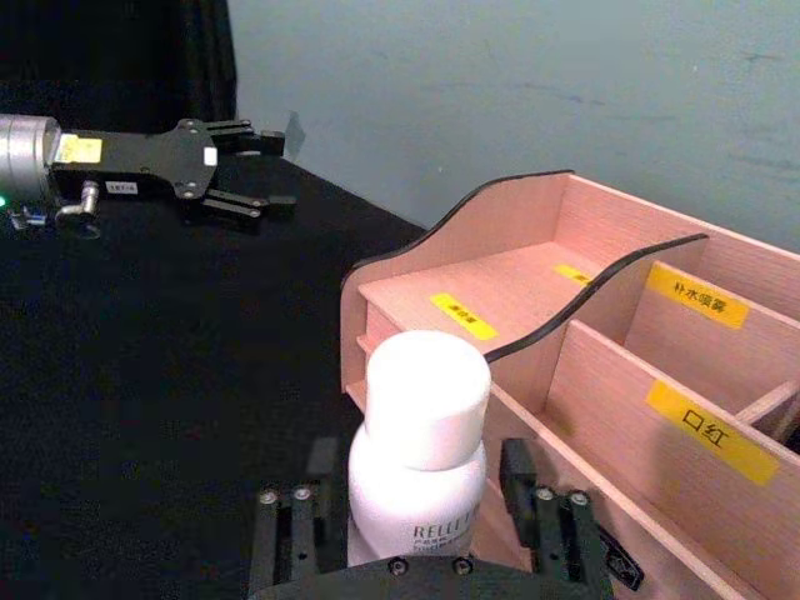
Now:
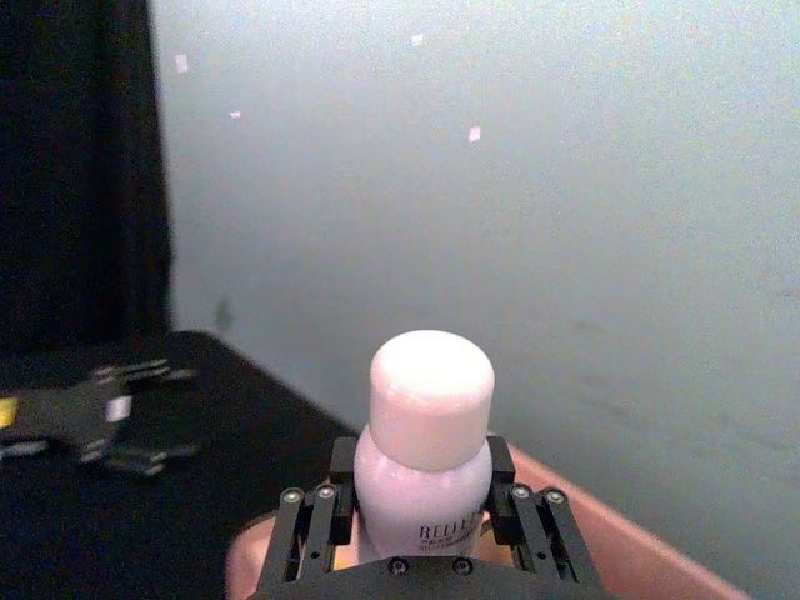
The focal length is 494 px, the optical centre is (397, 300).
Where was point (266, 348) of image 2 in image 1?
[345, 163]
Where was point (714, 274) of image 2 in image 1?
out of view
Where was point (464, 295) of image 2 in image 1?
[592, 52]
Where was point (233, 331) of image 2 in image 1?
[304, 149]
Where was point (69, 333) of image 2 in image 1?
hidden
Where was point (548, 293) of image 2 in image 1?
[714, 23]
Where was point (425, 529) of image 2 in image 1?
moved
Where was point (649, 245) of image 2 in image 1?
out of view
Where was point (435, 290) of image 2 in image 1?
[554, 53]
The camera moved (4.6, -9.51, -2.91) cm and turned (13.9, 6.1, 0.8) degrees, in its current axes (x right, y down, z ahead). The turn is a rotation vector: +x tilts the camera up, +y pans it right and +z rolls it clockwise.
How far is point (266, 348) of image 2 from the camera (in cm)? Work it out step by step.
In image 1: (345, 163)
Lens distortion: small
With the camera's turn undone = (345, 163) rotated by (-13.9, -6.1, -0.8) degrees = (293, 286)
Parallax in y = 286 - 348 = -62 px
Pixels from centre = 286 - 300 = -14 px
Depth = (focal length * move down - pixels from centre * move ahead) / parallax = (494 * (-9.51) - (-14) * (-2.91)) / (-62) = (-4697.94 - 40.74) / (-62) = -4738.68 / (-62) = 76.4 cm
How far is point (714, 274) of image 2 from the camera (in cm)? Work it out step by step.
In image 1: out of view, so can't triangulate
Depth: about 32.1 cm
